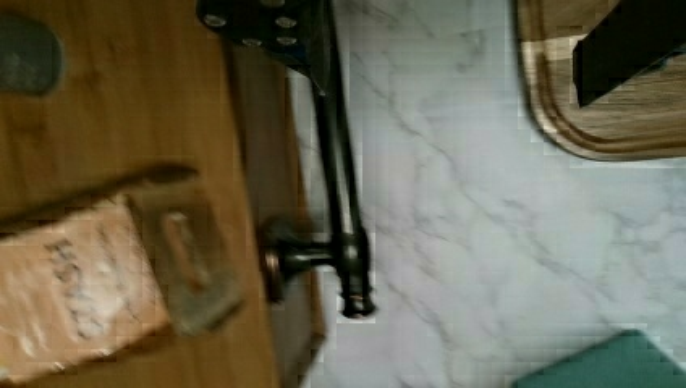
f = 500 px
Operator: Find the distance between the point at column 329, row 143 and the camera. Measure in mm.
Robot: Depth: 308 mm.
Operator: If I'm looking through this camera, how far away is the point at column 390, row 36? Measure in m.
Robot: It's roughly 0.376 m from the lens.
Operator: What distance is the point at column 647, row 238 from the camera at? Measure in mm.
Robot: 363 mm or so.
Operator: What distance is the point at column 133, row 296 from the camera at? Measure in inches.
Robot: 9.7 in.
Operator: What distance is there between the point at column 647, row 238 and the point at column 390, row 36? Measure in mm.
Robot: That's roughly 239 mm.
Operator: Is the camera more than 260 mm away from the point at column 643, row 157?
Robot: Yep
